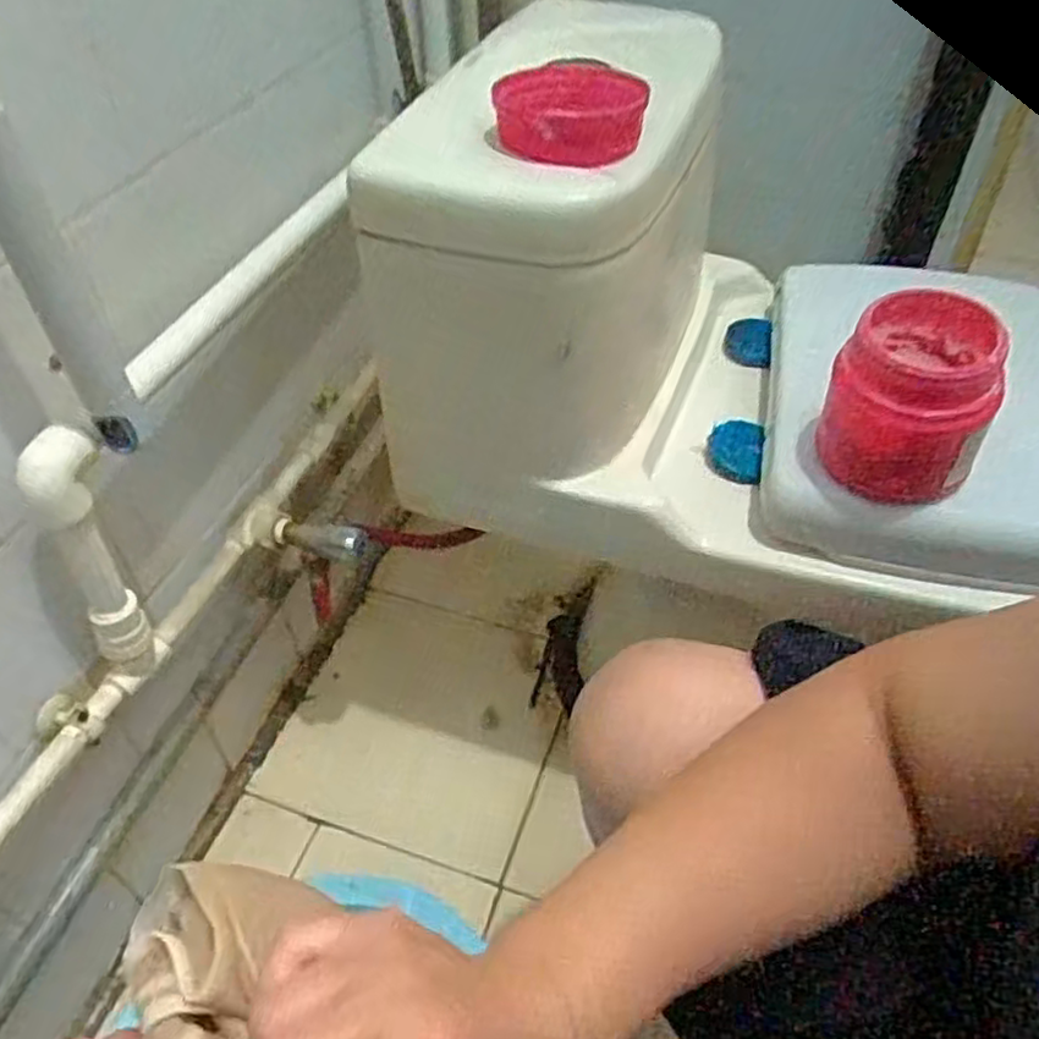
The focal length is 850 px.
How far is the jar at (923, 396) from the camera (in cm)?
54.1
